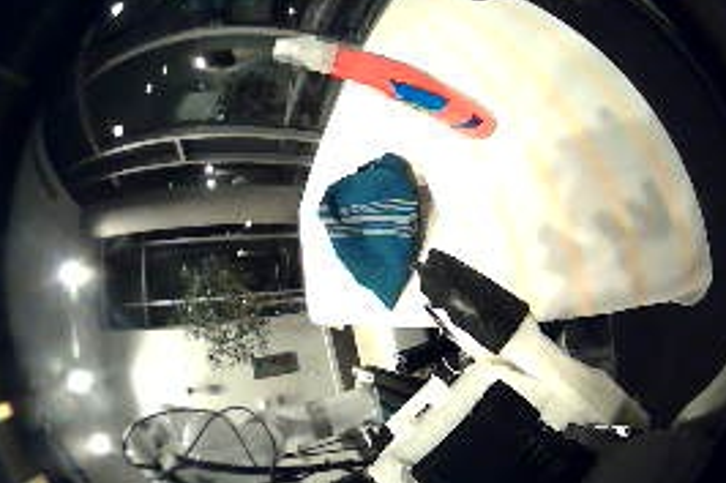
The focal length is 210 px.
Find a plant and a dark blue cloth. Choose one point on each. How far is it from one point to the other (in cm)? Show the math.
Plant: pixel (219, 309), depth: about 180.4 cm
Dark blue cloth: pixel (367, 211), depth: about 37.6 cm
Difference across the image: about 182.0 cm
Depth difference = 180.4 - 37.6 = 142.8 cm
Straight-line distance = sqrt(difference across the image^2 + depth difference^2) = sqrt(182.0^2 + 142.8^2) = 231.3 cm
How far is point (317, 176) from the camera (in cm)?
106.9
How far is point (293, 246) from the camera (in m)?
3.37
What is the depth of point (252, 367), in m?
2.39
